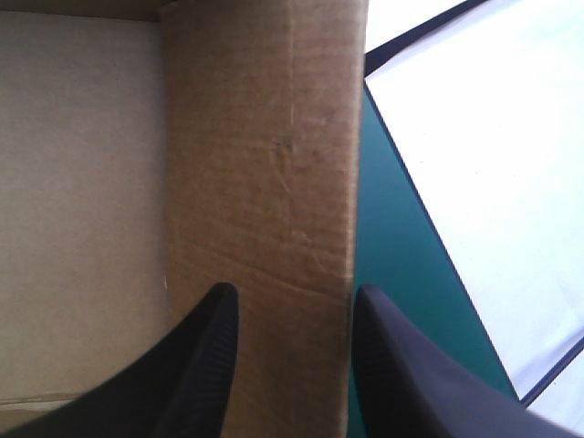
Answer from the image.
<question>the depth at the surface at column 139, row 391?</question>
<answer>7.0 centimeters</answer>
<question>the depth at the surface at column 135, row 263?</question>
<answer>21.1 centimeters</answer>
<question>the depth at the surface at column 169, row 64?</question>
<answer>19.2 centimeters</answer>
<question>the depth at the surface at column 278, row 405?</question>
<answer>13.9 centimeters</answer>
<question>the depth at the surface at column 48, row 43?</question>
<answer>19.4 centimeters</answer>
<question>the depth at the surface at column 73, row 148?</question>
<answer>20.1 centimeters</answer>
